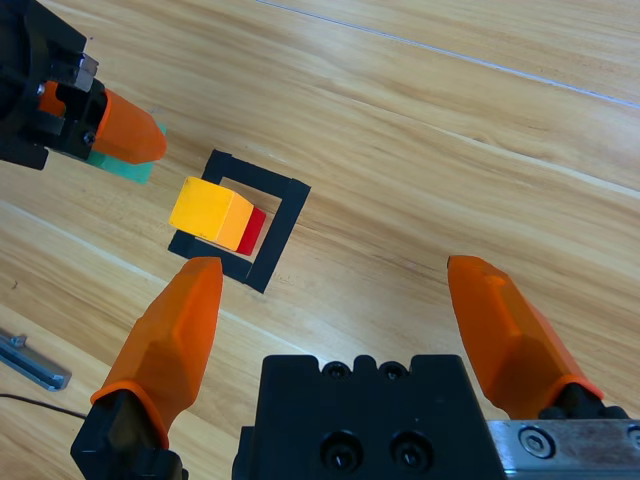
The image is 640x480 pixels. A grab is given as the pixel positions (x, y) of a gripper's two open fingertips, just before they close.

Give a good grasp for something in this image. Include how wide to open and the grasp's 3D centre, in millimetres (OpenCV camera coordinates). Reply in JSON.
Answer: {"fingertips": [[168, 235], [273, 200]], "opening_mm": 88, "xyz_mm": [-77, -23, 301]}

